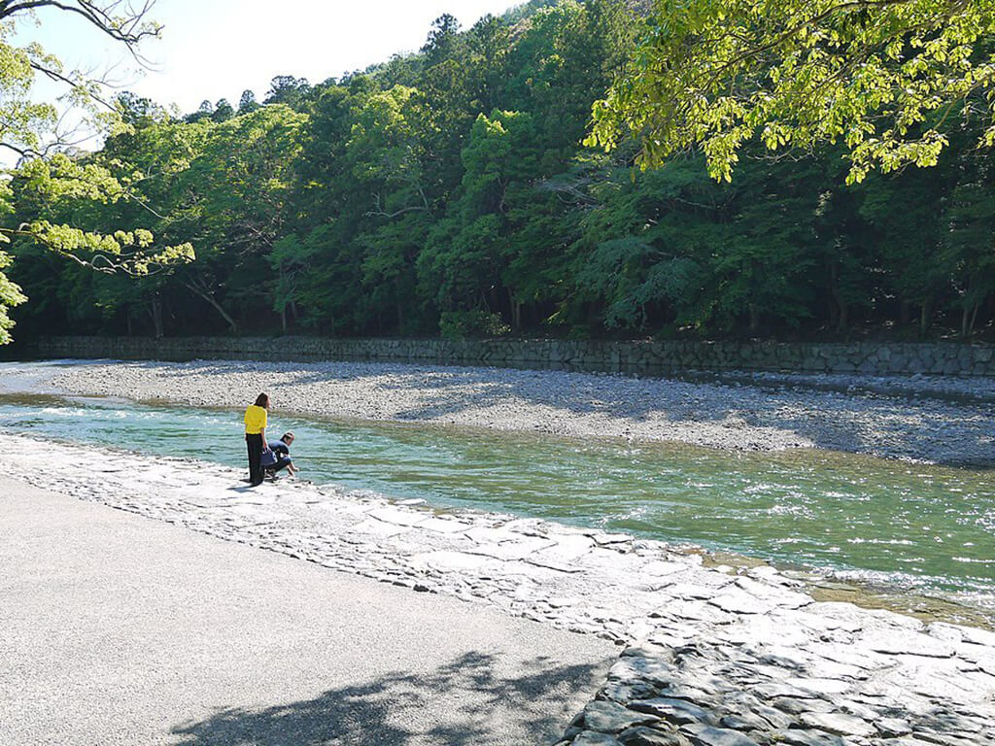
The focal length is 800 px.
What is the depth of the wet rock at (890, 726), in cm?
411.3
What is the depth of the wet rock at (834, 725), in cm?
409.0
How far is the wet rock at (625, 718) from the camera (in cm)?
393.4
